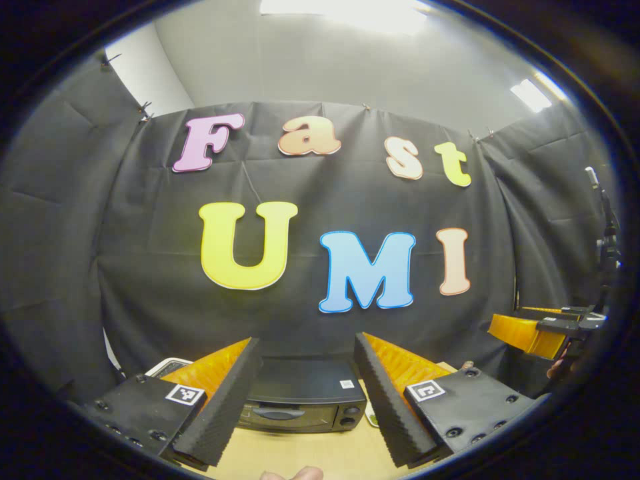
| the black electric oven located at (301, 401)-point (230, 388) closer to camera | Point (230, 388). |
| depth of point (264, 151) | 0.750 m. |
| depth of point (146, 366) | 0.542 m. |
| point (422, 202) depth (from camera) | 0.794 m. |
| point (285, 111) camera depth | 0.789 m. |
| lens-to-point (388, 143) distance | 0.781 m. |
